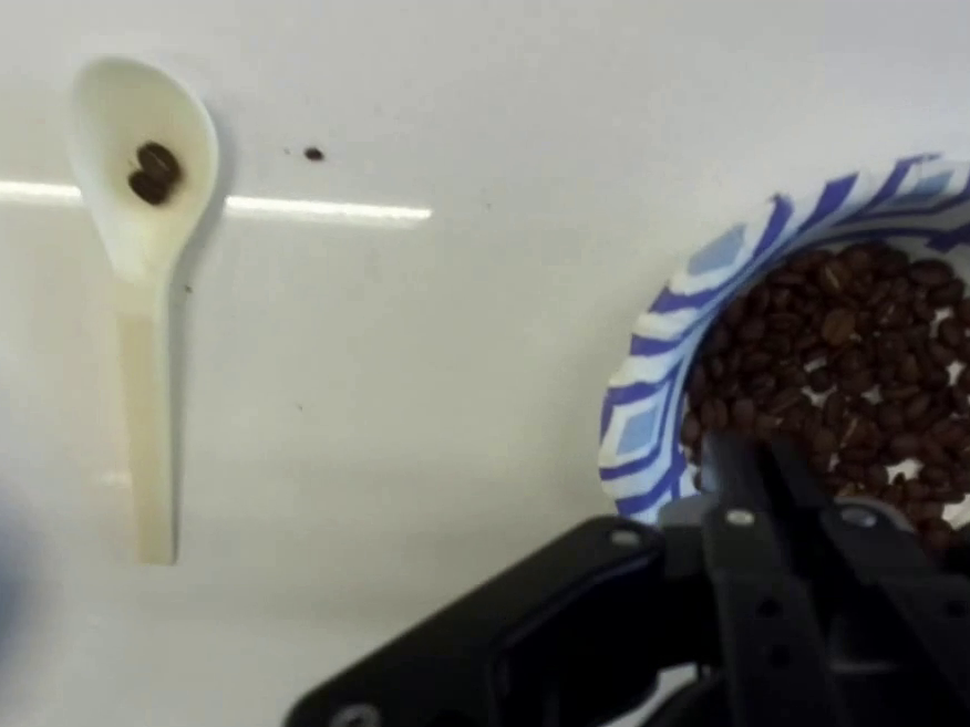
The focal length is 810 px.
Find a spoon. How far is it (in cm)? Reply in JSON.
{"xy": [134, 108], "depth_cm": 20.4}
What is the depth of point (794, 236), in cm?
19.9
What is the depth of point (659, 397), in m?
0.21
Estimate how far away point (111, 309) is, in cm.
22.7
